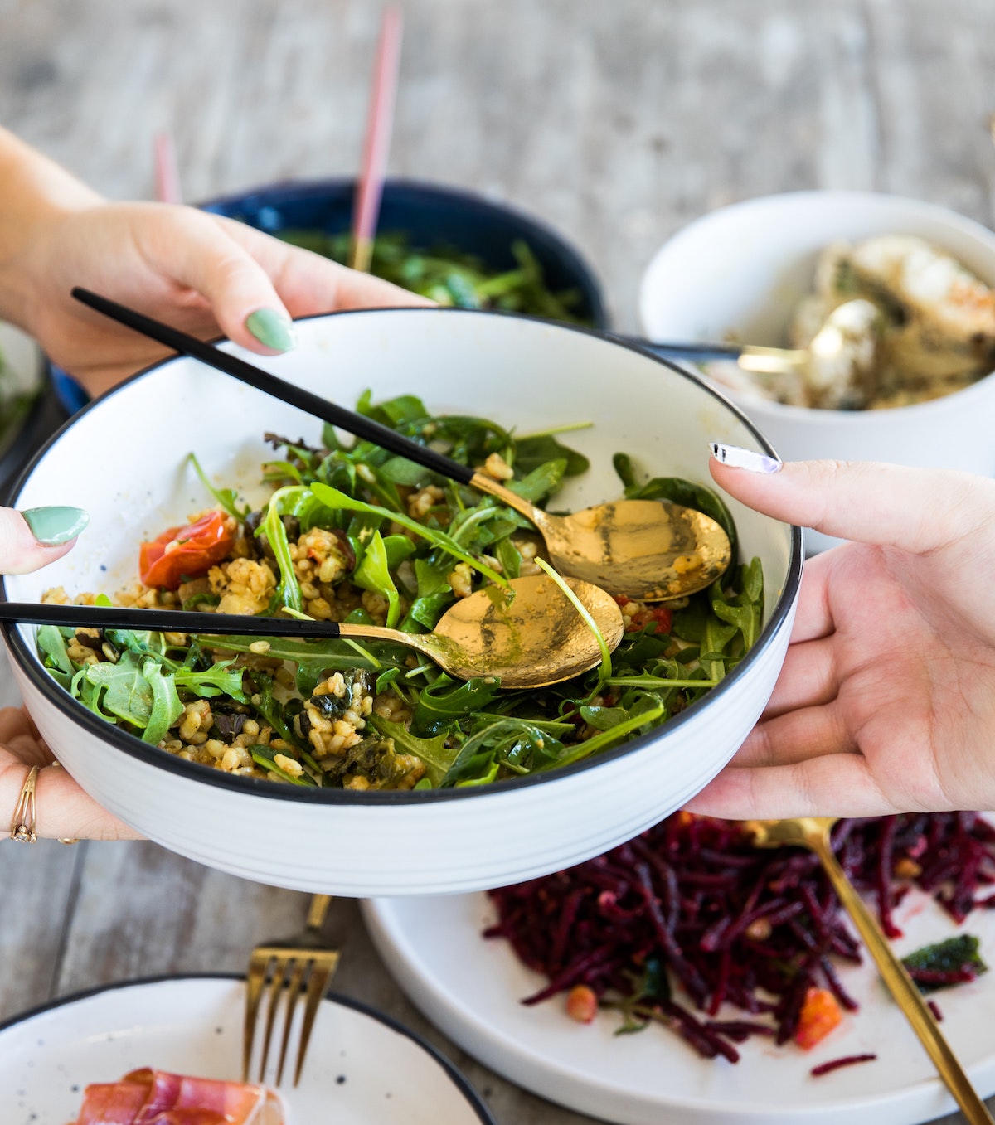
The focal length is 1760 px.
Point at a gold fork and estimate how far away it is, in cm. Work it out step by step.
Location: (289, 985)
Edges: (246, 1081), (323, 894)
Size in pixels = sqrt((323 - 246)^2 + (1081 - 894)^2) = 202 px
Real size ≈ 6.1 cm
Depth = focal length * real size / size in pixels = 1760 * 6.1 / 202 = 53.1 cm
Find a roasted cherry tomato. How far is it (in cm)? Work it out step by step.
Location: (186, 551)
Edges: (141, 575), (232, 526)
Size in pixels = sqrt((232 - 141)^2 + (575 - 526)^2) = 103 px
Real size ≈ 3.0 cm
Depth = focal length * real size / size in pixels = 1760 * 3.0 / 103 = 51.3 cm
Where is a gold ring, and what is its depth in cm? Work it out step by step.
Location: (25, 812)
Edges: (21, 843), (31, 766)
Size in pixels = sqrt((31 - 21)^2 + (843 - 766)^2) = 78 px
Real size ≈ 2.1 cm
Depth = focal length * real size / size in pixels = 1760 * 2.1 / 78 = 47.4 cm
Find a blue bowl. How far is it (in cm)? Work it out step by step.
Location: (421, 230)
Edges: (52, 374), (556, 234)
Size in pixels = sqrt((556 - 52)^2 + (374 - 234)^2) = 523 px
Real size ≈ 24.1 cm
Depth = focal length * real size / size in pixels = 1760 * 24.1 / 523 = 81.1 cm
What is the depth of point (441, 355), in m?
0.54
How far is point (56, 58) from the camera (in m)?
0.99
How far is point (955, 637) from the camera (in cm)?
51.1
